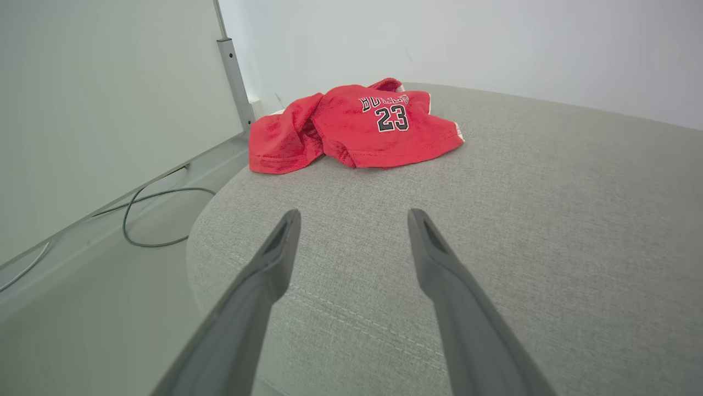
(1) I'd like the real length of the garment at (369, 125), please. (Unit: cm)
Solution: about 21.1 cm
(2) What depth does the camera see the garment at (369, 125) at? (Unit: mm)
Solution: about 281 mm
